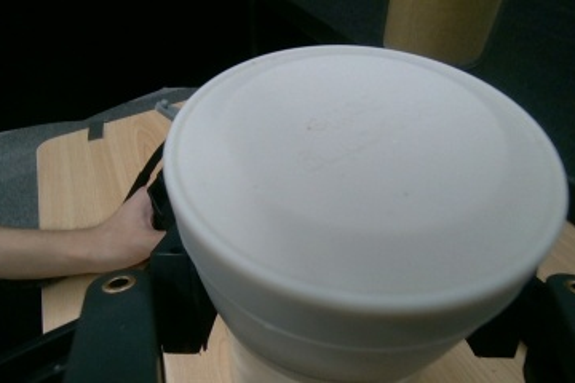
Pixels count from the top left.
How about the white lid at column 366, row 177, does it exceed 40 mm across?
Yep.

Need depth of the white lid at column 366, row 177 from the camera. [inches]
The distance from the camera to the white lid at column 366, row 177 is 2.4 in.

